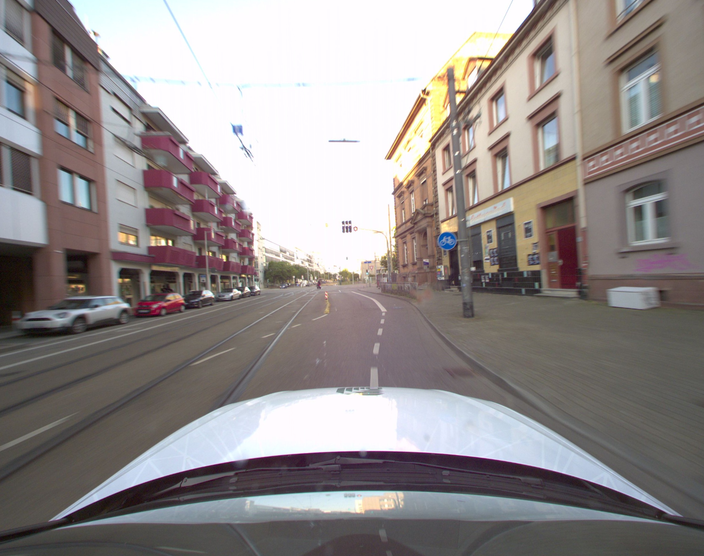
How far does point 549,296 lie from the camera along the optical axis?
10880mm

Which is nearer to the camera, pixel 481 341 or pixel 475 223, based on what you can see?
pixel 481 341

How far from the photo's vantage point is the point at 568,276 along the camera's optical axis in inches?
422

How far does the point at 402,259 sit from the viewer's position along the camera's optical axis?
30.6 metres

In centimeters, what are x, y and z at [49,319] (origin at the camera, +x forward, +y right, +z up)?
(1106, -1176, -160)

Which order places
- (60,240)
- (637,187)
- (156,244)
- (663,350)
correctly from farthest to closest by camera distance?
(156,244), (60,240), (637,187), (663,350)

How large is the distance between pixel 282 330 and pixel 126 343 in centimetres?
467

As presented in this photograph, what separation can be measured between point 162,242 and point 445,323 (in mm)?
24618

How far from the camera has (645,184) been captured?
8.03 meters

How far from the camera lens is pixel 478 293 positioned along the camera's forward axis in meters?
16.1

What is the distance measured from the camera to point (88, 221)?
15555 millimetres

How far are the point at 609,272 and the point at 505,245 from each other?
5.17 m

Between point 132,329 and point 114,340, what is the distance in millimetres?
2875

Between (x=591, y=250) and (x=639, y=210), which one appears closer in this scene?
(x=639, y=210)

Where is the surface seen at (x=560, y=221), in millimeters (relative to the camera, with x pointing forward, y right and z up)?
(11791, 8873, 2377)

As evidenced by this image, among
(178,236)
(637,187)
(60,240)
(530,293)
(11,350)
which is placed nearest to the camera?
(637,187)

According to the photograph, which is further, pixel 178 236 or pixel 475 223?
pixel 178 236

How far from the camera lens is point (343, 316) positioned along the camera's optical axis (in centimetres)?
1179

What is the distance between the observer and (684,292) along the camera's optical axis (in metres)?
7.10

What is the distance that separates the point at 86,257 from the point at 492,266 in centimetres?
2271

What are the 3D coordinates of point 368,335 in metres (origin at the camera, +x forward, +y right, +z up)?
(7.86, 0.48, -1.61)

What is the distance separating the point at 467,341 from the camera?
617 centimetres

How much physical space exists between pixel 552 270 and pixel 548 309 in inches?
130
